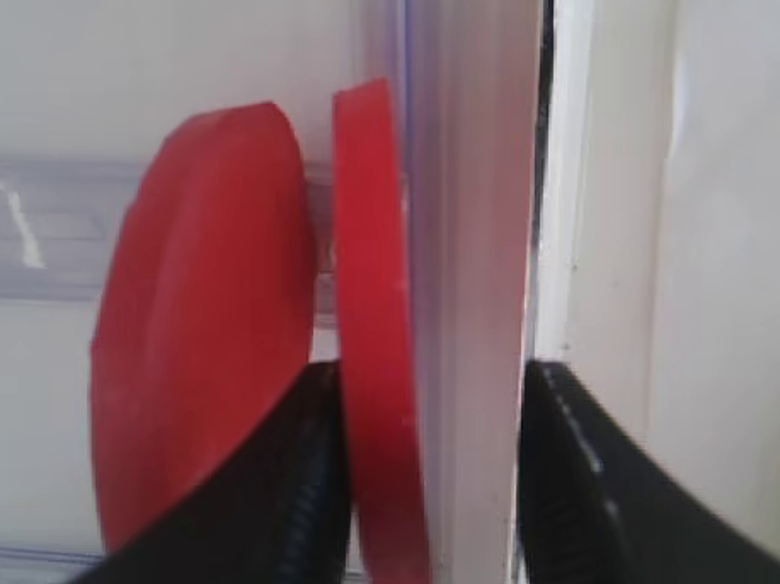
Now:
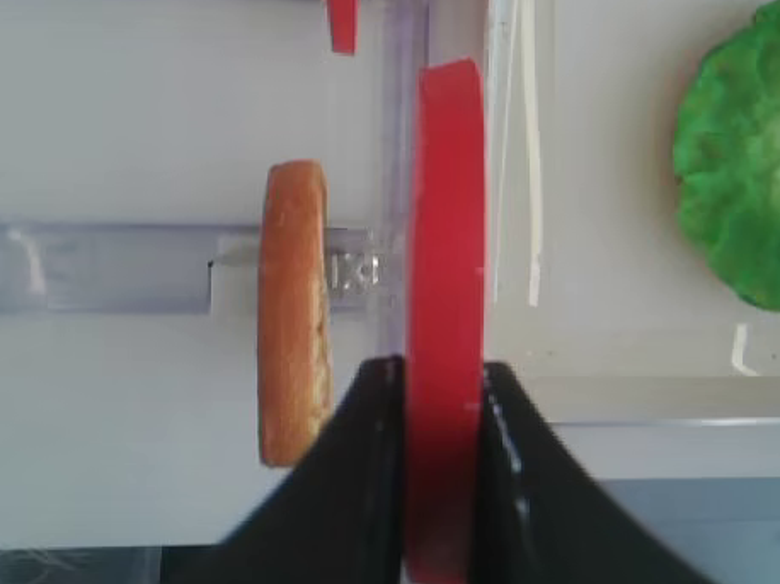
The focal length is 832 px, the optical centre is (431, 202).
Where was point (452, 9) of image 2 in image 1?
[477, 330]
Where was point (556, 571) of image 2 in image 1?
on the gripper
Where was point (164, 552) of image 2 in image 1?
out of view
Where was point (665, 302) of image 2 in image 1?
out of view
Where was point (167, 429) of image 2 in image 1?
out of view
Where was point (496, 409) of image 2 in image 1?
on the gripper
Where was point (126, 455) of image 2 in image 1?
out of view
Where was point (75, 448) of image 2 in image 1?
out of view
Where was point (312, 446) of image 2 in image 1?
on the gripper
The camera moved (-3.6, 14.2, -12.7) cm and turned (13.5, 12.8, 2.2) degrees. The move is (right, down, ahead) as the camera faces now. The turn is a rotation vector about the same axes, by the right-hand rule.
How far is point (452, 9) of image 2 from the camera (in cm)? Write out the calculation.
In image 1: (477, 330)
Lens distortion: small
With the camera's turn undone = (477, 330) rotated by (-13.5, -12.8, -2.2) degrees = (295, 548)
Parallax in y = 548 - 9 = 539 px
Pixels from centre = 548 - 202 = 346 px
Depth = (focal length × move down - pixels from centre × move ahead) / parallax = (832 × 14.2 - 346 × (-12.7)) / 539 = (11814.4 - (-4394.2)) / 539 = 16208.6 / 539 = 30.1 cm
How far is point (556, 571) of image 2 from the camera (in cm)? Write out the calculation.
In image 1: it moves with the camera, so can't triangulate
Estimated depth ≈ 6.8 cm
